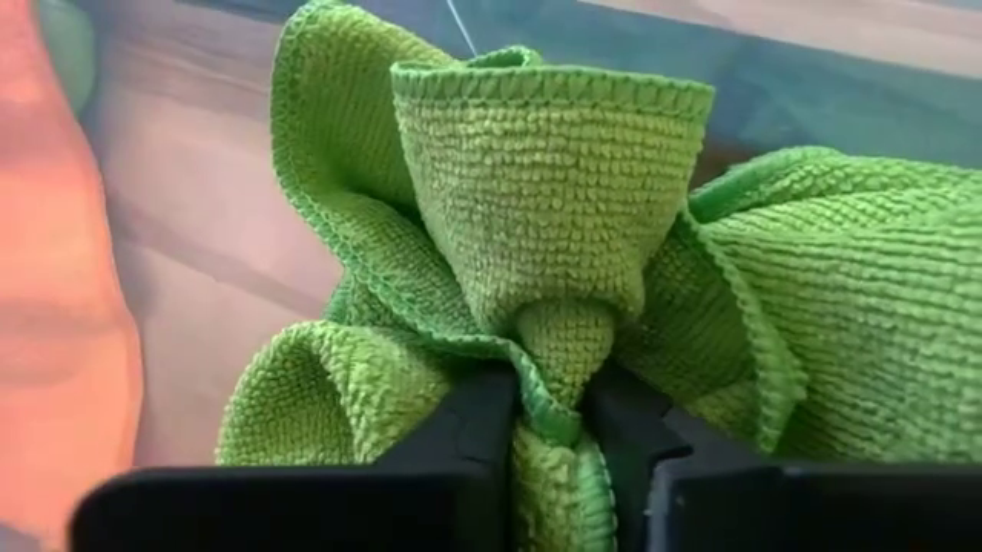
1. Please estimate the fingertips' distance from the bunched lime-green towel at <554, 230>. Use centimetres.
3.9
